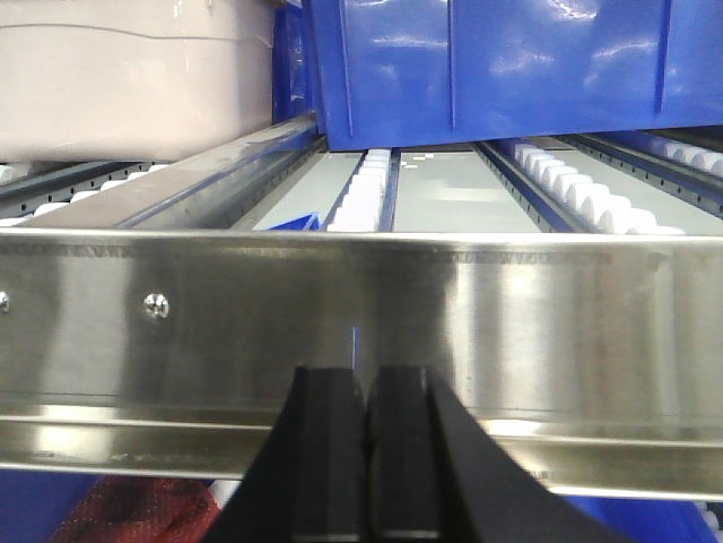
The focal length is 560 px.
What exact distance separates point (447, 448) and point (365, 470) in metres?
0.01

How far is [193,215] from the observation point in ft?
0.96

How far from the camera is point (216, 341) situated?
18.5 cm

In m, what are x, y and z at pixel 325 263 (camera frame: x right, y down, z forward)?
(-0.011, 0.003, 0.177)

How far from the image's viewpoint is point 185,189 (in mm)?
284

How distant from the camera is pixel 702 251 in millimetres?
167

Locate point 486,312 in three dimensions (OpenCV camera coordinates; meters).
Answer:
(0.039, 0.018, 0.174)

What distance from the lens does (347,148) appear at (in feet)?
1.89

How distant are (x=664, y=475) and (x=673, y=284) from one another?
0.215 ft

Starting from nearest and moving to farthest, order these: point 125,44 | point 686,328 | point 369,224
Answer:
point 686,328
point 369,224
point 125,44

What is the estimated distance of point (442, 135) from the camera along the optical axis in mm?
565

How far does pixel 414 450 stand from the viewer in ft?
0.28

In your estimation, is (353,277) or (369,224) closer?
(353,277)

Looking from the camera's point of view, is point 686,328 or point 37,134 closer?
point 686,328

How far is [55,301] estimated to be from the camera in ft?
0.61

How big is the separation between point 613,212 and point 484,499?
289mm

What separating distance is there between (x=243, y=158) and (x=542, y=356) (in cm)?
25.5

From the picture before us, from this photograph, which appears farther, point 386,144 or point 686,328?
point 386,144

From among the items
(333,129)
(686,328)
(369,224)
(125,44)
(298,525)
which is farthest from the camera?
(333,129)

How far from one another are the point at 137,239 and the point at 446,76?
42.8cm

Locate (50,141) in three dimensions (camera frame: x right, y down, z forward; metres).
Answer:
(-0.265, -0.096, 0.481)

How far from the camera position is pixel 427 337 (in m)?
0.17

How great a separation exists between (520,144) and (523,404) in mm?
452
